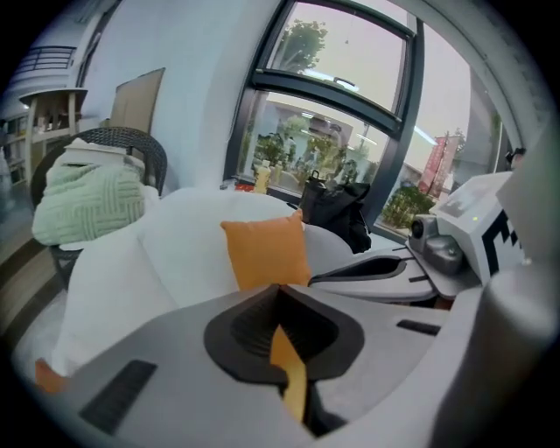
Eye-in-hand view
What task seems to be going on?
Possibly picking up or arranging a cushion
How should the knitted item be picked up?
Grip a thick fold of it gently and lift slowly so the knit doesn't snag.
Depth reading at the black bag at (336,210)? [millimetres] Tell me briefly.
Maybe 468 millimetres.
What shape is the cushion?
The cushion is roughly square with pointed corners.
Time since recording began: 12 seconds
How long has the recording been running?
12 seconds
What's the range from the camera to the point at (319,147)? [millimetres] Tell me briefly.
Estimated at 717 millimetres.
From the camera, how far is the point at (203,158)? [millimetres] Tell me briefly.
Looks like 506 millimetres.
